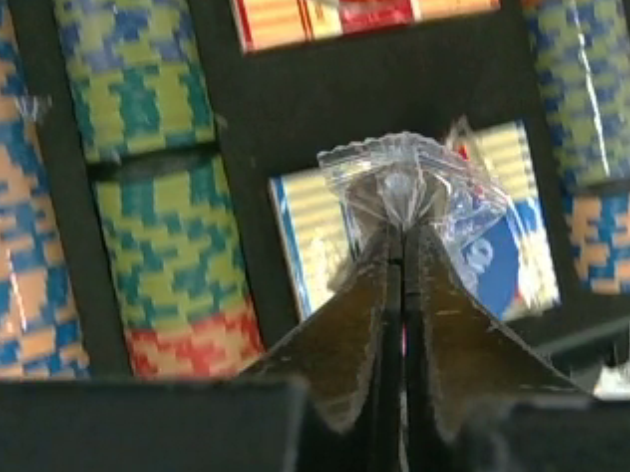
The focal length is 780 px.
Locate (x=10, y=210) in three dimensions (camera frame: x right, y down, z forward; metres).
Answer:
(-0.084, -0.008, 0.229)

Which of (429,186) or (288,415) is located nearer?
(288,415)

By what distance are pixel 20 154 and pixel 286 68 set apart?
8.3cm

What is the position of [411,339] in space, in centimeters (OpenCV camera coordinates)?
(1.2, 1.2, 9.6)

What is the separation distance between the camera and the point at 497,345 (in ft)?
0.295

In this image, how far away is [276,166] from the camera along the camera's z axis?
0.256 metres

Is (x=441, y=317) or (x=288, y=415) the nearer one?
(x=288, y=415)

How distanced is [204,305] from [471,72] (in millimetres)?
119

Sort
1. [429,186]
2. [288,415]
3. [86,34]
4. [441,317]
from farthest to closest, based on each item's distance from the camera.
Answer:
[86,34], [429,186], [441,317], [288,415]

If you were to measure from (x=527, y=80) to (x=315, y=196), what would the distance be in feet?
0.293

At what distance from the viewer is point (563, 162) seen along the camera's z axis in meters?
0.273

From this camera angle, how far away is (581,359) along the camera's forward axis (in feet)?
0.953

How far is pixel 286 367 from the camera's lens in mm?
86

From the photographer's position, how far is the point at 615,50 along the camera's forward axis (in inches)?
10.25

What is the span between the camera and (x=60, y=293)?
240 mm

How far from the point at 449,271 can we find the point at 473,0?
0.543ft

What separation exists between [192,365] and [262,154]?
0.223ft

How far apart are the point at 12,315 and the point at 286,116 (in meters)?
0.098

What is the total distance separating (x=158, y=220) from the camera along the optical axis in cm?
23.5

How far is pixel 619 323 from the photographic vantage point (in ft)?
0.938

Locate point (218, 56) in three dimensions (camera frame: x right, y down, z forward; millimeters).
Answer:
(-30, -57, 250)

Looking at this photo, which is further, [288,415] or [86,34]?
[86,34]

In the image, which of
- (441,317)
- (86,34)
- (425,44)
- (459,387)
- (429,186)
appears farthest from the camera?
(425,44)
